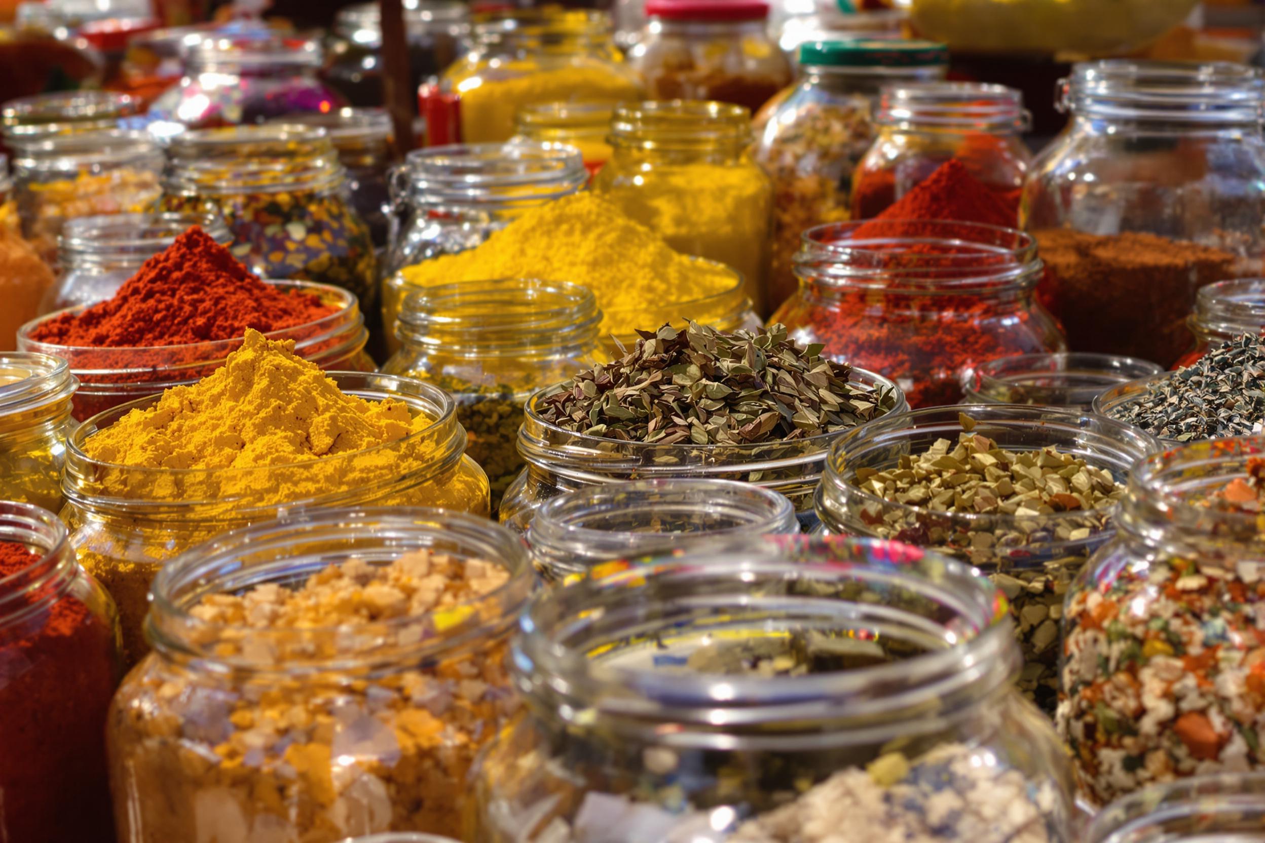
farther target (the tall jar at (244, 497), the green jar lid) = green jar lid
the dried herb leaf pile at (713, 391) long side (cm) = 10.0
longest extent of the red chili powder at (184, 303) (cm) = 9.7
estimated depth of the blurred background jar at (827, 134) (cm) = 74.8
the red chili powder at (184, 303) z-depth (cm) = 57.6
